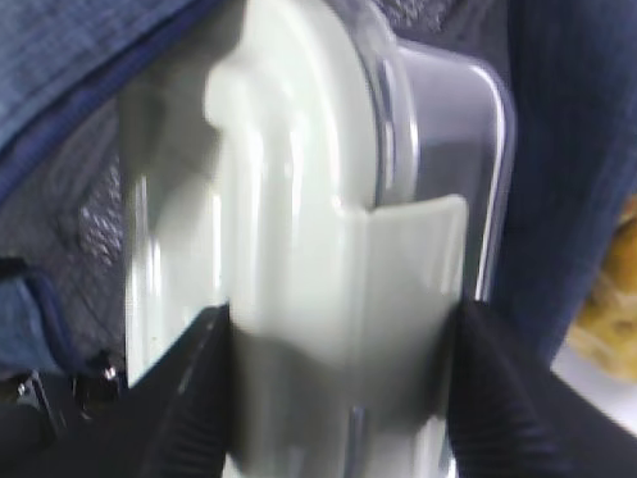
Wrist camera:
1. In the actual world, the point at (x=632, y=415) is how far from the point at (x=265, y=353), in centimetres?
Around 20.9 cm.
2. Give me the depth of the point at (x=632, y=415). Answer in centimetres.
I'd estimate 25.1 cm.
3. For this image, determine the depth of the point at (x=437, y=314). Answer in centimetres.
Its depth is about 9.7 cm.
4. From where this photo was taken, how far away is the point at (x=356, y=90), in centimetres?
Estimated at 8.4 cm.
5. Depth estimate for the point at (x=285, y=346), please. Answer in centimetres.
I'd say 9.6 cm.
